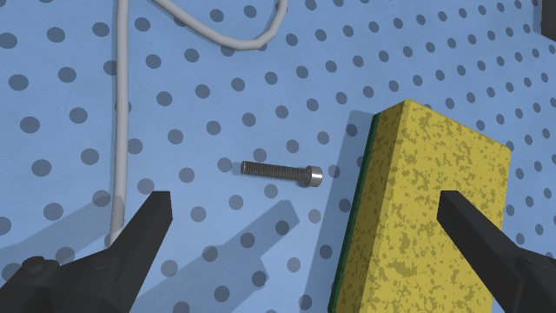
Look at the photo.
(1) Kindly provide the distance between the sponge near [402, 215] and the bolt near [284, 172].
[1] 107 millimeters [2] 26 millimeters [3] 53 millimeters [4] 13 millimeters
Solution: 3
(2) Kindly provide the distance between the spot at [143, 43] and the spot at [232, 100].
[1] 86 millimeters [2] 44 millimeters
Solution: 2
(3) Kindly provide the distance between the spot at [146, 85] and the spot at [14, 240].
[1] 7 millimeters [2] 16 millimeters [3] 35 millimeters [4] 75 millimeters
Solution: 4
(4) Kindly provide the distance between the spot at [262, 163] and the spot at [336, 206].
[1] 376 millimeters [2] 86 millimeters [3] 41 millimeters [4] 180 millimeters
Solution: 3
